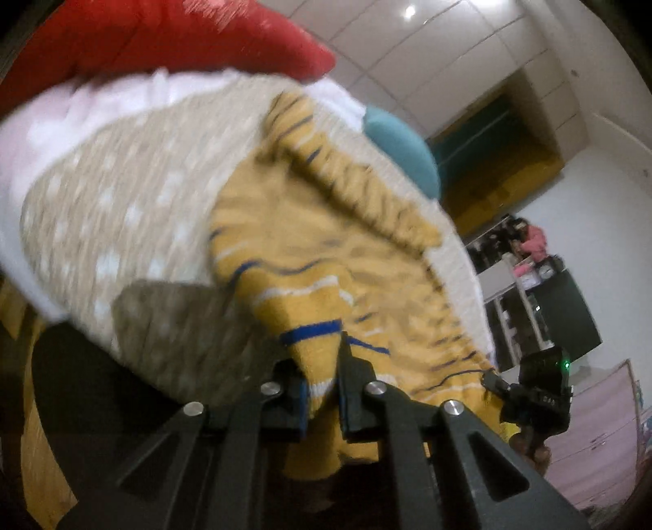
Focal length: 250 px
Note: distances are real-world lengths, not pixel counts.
The Euclidean distance from the spot at (445, 177) to the spot at (222, 102) measures 347.9 cm.
The estimated depth of the spot at (463, 219) from the camera is 268.6 cm.
Between the spot at (445, 177) and the spot at (454, 409), the one more in the foreground is the spot at (454, 409).
Taking the spot at (122, 163) as the reference, the spot at (462, 223) is farther away by 254.1 cm.
The spot at (222, 102) is at a depth of 29.4 cm.
Relative to the camera, the spot at (394, 126) sits at a depth of 78.2 cm.
